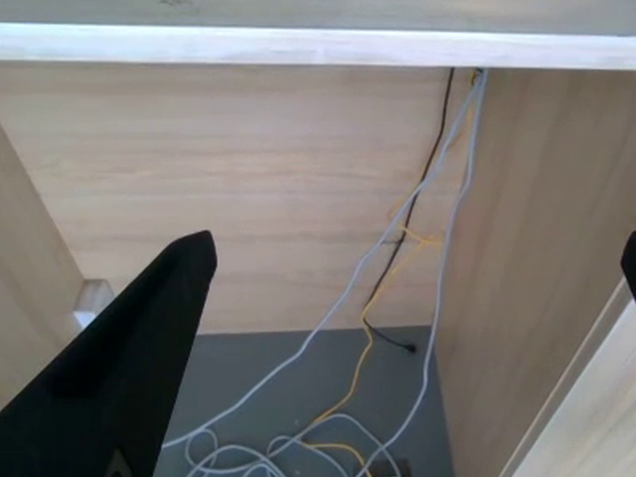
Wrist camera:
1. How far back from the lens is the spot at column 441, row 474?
Roughly 39.4 in.
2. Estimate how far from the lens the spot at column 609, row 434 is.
Roughly 23.0 in.
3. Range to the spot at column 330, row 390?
Roughly 44.2 in.
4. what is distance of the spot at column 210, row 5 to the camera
Roughly 10.9 in.
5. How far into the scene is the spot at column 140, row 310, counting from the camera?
Roughly 3.9 in.
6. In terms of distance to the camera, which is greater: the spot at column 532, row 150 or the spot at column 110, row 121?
The spot at column 110, row 121.
